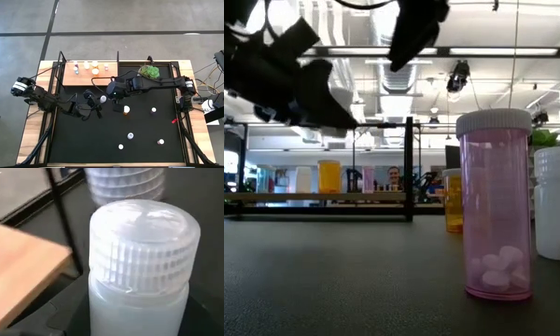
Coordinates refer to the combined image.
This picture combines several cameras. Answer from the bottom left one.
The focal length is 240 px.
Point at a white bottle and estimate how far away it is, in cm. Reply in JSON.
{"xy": [141, 279], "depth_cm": 6.7}
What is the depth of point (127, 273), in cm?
6.7
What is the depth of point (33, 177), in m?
2.903
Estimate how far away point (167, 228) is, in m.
0.070
